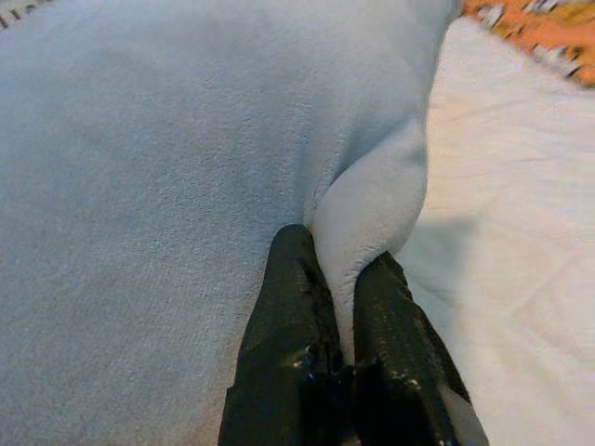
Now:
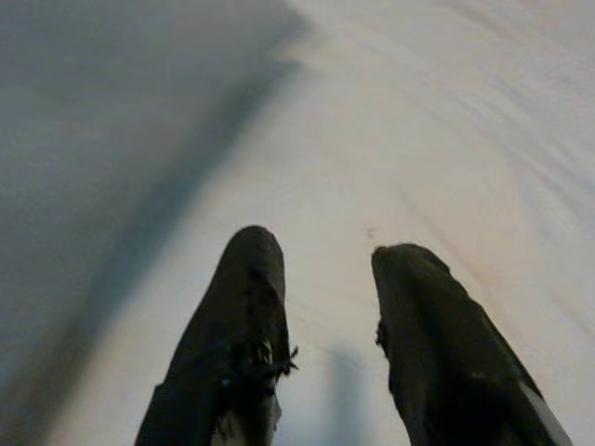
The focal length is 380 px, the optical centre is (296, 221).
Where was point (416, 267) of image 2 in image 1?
on the gripper
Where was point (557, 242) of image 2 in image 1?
hidden
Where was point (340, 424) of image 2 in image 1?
out of view
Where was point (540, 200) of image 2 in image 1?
hidden
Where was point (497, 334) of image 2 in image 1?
on the gripper
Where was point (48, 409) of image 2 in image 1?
out of view
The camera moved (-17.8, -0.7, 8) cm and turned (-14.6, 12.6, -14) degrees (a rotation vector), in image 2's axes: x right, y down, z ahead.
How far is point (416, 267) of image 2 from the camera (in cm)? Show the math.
Same point in image 1: it moves with the camera, so can't triangulate
Estimated depth ≈ 8.0 cm
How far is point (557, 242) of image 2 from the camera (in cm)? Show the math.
Same point in image 1: hidden, so can't triangulate
Estimated depth ≈ 24.7 cm
